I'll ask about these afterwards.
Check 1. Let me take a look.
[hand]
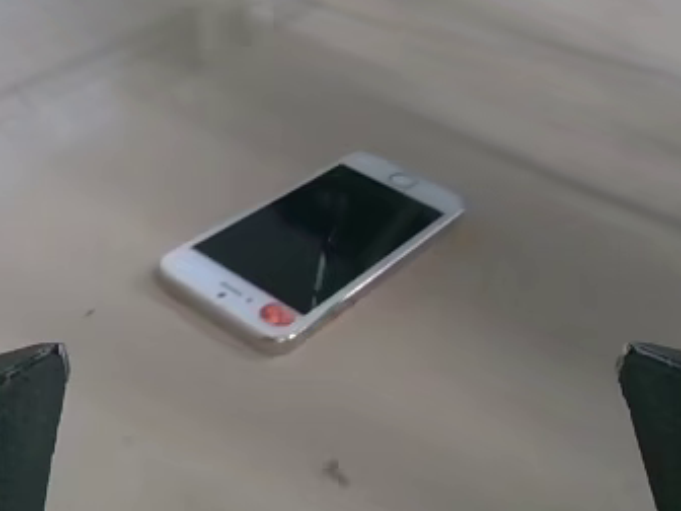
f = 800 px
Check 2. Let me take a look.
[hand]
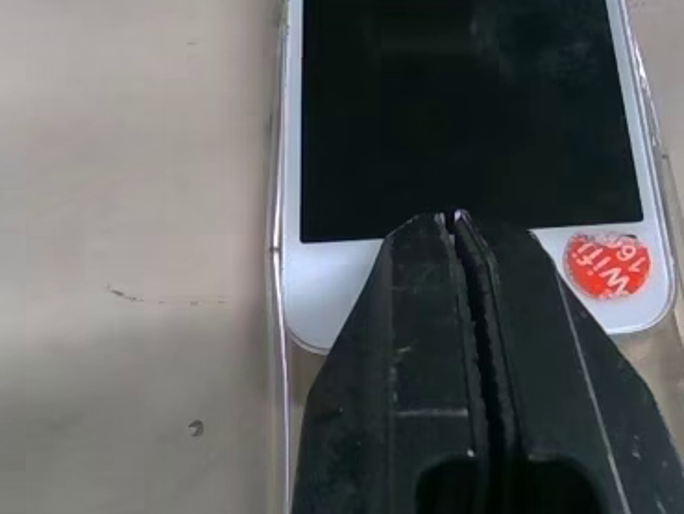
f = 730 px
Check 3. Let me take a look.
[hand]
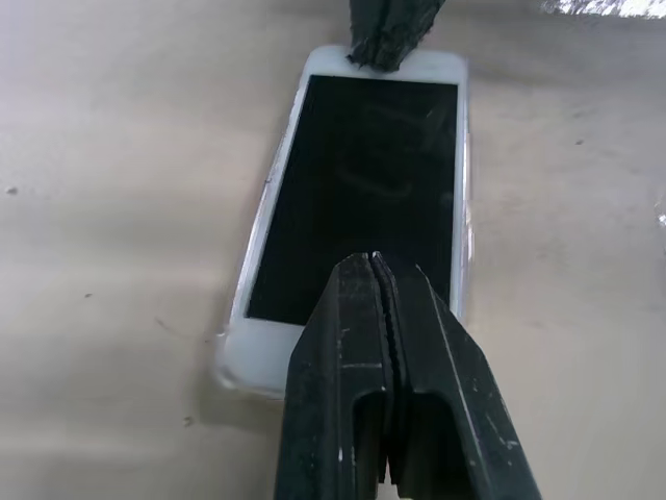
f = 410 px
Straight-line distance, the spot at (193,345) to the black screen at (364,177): 67 mm.
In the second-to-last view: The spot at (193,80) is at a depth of 132 mm.
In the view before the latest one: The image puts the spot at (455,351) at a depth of 67 mm.
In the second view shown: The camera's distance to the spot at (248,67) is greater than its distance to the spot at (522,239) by 42 mm.
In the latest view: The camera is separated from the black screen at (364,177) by 123 mm.
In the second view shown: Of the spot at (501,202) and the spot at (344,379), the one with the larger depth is the spot at (501,202).
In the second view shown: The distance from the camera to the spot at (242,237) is 116 mm.
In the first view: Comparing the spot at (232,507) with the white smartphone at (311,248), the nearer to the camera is the spot at (232,507).
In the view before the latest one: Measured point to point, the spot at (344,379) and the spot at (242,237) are 53 mm apart.
